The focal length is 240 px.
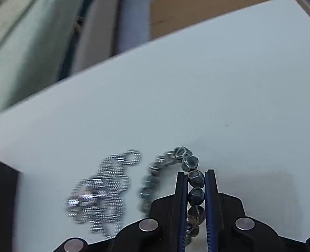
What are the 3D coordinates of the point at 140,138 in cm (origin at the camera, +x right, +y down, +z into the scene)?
(-1.2, 1.0, 19.0)

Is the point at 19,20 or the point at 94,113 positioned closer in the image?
the point at 94,113

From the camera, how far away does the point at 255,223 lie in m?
0.070

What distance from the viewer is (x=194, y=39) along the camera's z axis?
21.7 centimetres

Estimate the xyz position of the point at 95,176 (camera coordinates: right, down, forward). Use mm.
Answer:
(-49, 41, 192)

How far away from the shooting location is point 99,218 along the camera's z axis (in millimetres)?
172

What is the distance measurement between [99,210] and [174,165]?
0.223ft

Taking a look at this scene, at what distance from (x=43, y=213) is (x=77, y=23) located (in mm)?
689

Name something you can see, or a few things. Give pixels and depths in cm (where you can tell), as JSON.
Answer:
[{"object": "white table", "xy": [272, 109], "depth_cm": 15.0}, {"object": "silver chain", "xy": [98, 192]}, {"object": "dark beaded bracelet", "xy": [189, 166]}]

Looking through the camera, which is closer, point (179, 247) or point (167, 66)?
point (179, 247)

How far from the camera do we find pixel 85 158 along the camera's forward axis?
20.7 centimetres

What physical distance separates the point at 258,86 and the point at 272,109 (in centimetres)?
2.3

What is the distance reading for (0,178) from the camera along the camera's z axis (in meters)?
0.217

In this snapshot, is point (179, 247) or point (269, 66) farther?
point (269, 66)

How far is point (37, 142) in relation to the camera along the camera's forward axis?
252mm

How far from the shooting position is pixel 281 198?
122mm

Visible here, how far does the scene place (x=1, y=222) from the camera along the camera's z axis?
7.84 inches

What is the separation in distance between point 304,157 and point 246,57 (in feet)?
0.312
